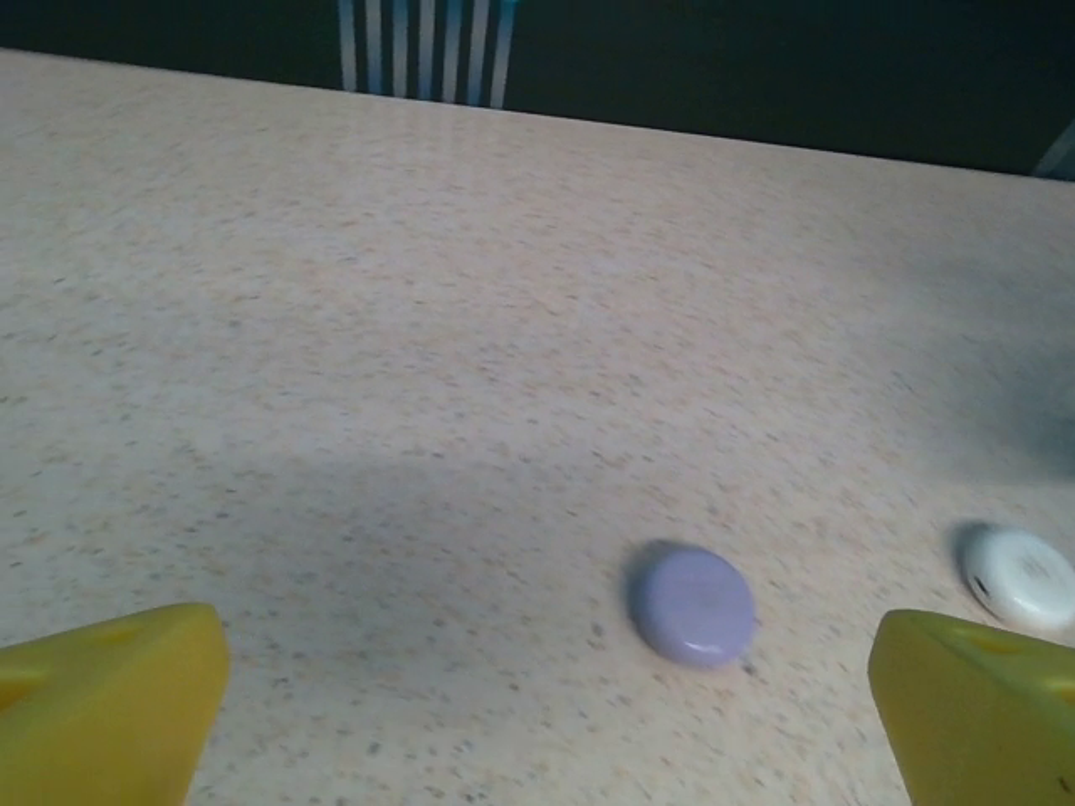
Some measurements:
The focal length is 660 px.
the way the white case at (1022, 576) has to move sideways to be horizontally centred in the shot: left.
Left/right direction to push the white case at (1022, 576) to the purple case at (692, 605): left.
